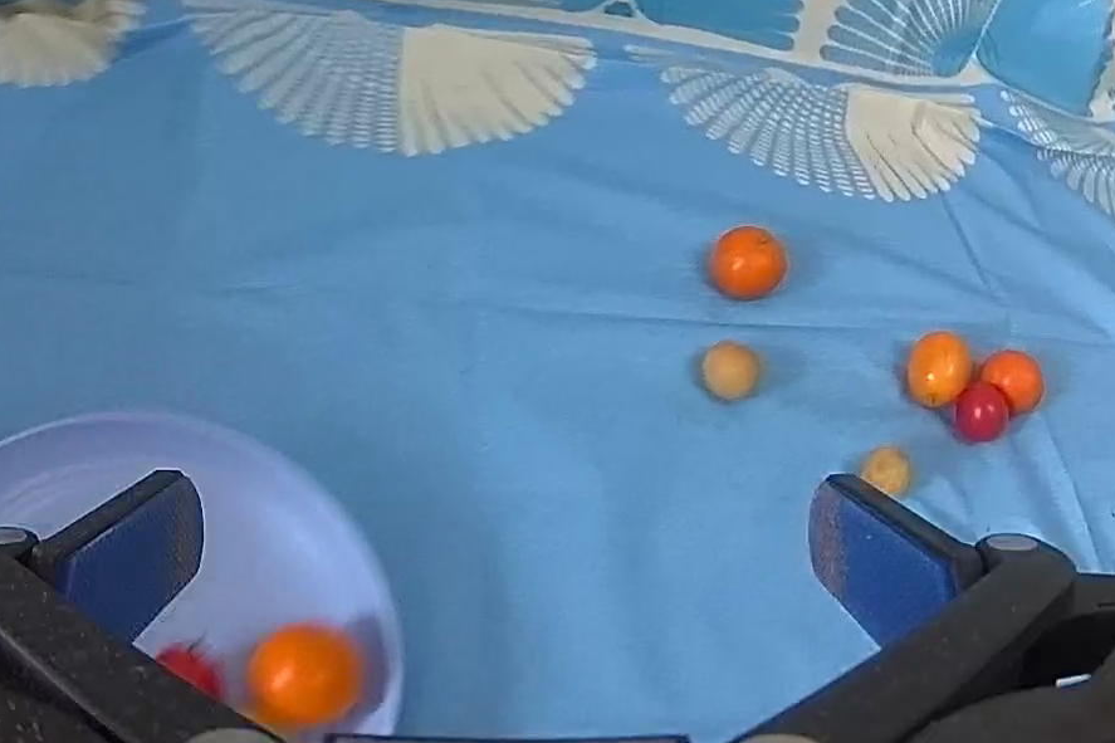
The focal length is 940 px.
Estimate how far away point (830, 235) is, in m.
0.520
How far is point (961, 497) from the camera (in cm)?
40.7
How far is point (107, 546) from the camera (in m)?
0.104
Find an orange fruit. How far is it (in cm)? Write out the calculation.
Pixel: (751, 258)
Endpoints: (720, 289), (774, 235)
Span in the image = √((774 − 720)² + (289 − 235)²) = 76 px
Physical span ≈ 3.9 cm
Depth = focal length × physical span / span in the image = 940 × 3.9 / 76 = 48.2 cm
